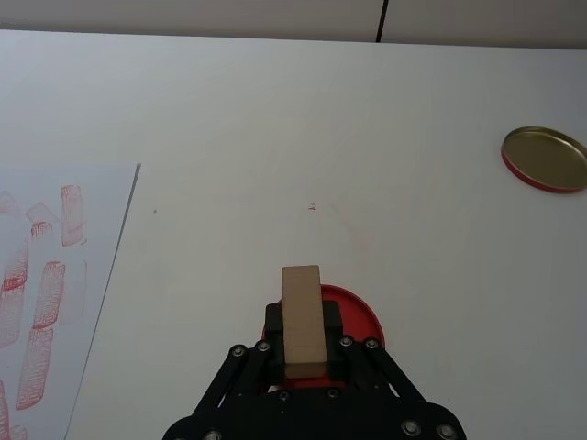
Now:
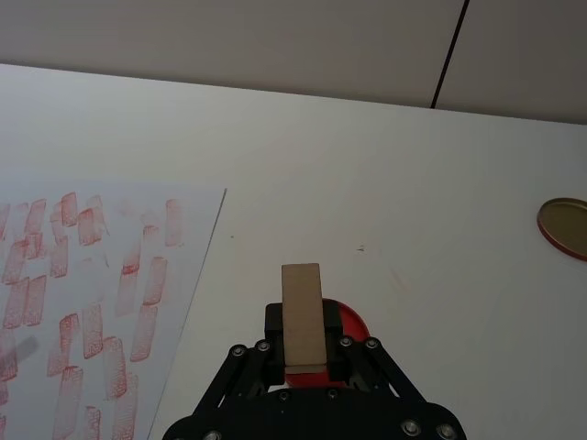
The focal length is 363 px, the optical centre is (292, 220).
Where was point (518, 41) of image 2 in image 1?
out of view
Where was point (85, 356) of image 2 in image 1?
out of view
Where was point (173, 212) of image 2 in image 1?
[70, 201]
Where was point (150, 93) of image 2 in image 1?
[31, 59]
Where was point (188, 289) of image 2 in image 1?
[97, 296]
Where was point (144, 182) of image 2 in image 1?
[29, 169]
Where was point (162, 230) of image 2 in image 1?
[57, 226]
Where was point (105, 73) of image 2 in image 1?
out of view
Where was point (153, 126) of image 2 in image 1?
[37, 98]
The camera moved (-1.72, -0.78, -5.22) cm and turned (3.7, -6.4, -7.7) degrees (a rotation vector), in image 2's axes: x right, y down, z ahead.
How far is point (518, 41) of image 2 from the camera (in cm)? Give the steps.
Match in image 1: out of view, so can't triangulate
Depth by eye ~ 32.7 cm
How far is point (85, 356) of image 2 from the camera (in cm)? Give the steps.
Match in image 1: out of view, so can't triangulate
Depth by eye ~ 23.7 cm
